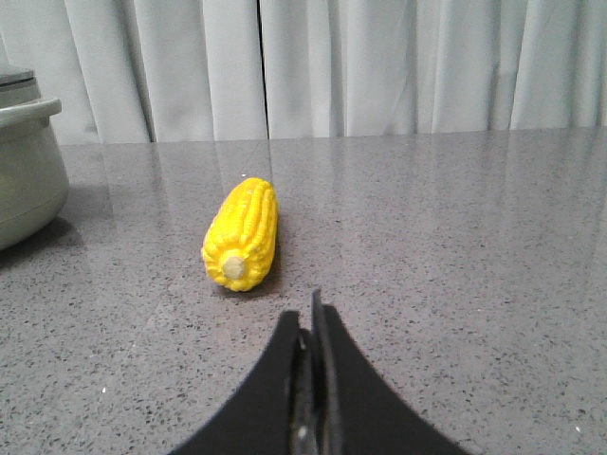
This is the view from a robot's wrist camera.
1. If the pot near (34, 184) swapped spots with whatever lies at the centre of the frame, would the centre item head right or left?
left
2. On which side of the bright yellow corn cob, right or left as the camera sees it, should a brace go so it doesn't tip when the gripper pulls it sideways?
right
